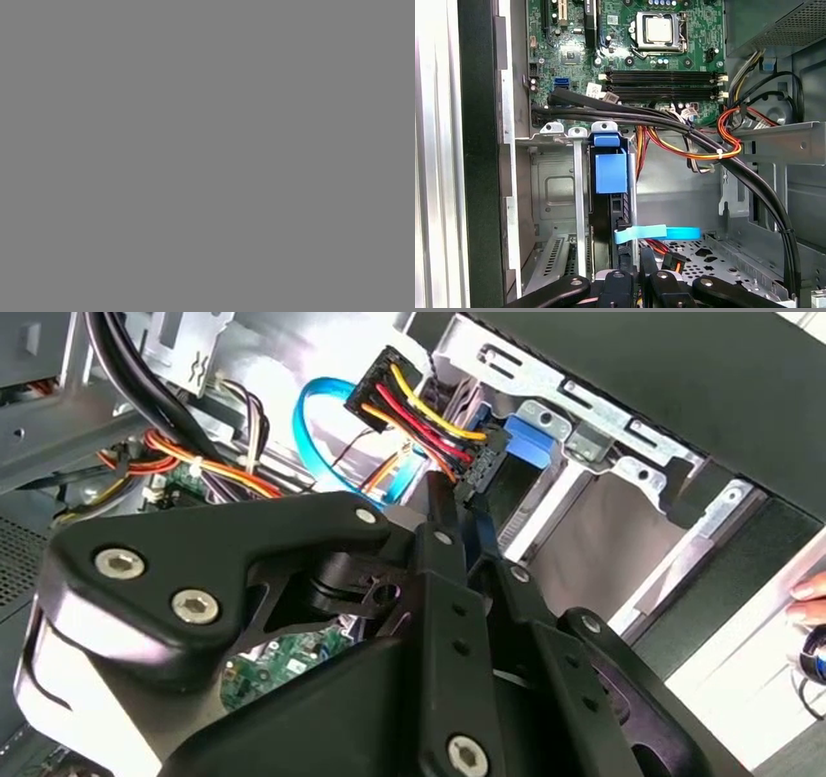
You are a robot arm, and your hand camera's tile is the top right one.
At what distance from the camera does the point at [465, 23] appear?
1) 5.2 centimetres
2) 3.1 centimetres
3) 8.6 centimetres
4) 14.3 centimetres
4

what depth is the point at [812, 151] at
1) 20.5 centimetres
2) 11.0 centimetres
3) 38.5 centimetres
4) 5.8 centimetres
1

How far are the point at [522, 127] and the point at [573, 230] from each other?
1) 14.2 centimetres
2) 6.8 centimetres
3) 29.7 centimetres
4) 61.9 centimetres
1

What's nearer the camera in this picture, the point at [650, 118] or the point at [672, 158]?
1) the point at [672, 158]
2) the point at [650, 118]
2

Find the real distance, not the image one, between the point at [462, 286] and the point at [465, 23].
1) 31.2 centimetres
2) 18.1 centimetres
1

